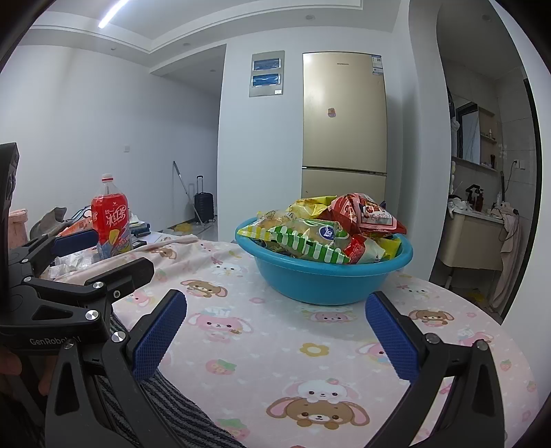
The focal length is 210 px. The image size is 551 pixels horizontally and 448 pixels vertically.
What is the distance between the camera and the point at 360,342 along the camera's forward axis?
240 millimetres

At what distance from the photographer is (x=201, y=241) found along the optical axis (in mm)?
597

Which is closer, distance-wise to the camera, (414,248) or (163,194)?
(414,248)

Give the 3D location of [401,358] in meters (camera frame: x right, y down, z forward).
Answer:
(0.050, 0.051, 0.061)

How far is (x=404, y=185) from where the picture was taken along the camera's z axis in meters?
1.437

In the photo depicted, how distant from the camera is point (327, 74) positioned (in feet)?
3.404

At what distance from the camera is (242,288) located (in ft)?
1.223

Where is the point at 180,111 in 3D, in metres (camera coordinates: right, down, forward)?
(-1.479, -1.854, 2.711)

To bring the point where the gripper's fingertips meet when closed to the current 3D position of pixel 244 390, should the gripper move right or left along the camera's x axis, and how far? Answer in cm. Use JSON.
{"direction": "left", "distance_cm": 3.3}

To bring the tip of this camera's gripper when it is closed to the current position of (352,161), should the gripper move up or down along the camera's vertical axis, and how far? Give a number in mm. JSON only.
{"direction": "up", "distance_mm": 443}

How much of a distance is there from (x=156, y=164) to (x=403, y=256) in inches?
121.72

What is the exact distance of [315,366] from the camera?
0.207 meters

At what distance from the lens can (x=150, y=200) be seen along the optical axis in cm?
256.6

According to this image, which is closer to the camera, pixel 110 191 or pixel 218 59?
pixel 110 191

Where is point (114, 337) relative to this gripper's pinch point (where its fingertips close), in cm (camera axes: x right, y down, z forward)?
(-6.3, 0.5, -7.3)

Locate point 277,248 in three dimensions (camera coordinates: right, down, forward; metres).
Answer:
(0.003, 0.031, 0.347)

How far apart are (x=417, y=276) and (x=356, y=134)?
1067 mm

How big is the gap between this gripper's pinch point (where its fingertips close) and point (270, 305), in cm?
21.6

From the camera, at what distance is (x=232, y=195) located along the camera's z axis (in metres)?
2.008

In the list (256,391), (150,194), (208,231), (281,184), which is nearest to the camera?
(256,391)

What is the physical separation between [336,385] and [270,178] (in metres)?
1.794

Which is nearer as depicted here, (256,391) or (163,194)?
(256,391)

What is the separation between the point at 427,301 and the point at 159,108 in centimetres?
335.5

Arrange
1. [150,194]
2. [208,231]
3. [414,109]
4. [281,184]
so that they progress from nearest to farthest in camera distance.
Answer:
[414,109], [281,184], [150,194], [208,231]

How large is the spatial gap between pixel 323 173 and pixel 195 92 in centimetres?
307.1

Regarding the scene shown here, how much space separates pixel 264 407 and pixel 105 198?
1.548 ft

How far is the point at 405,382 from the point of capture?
0.534 feet
